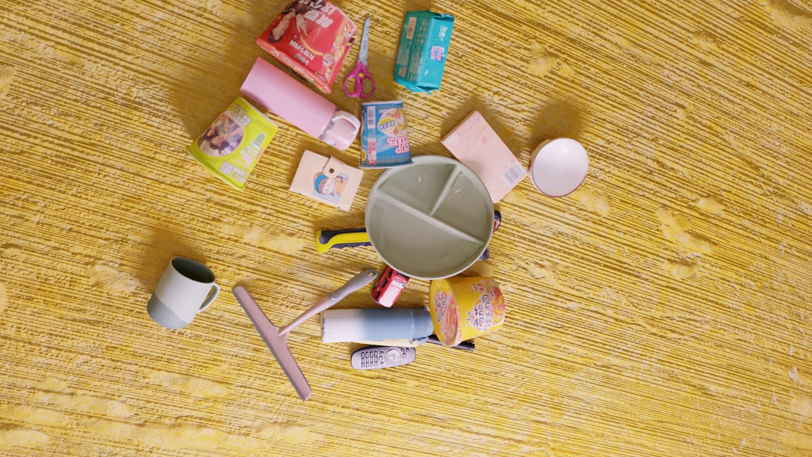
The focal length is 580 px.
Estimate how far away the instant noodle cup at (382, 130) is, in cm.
99.9
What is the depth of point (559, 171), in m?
1.07
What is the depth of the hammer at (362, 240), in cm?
108.2
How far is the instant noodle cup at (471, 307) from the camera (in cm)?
113.4
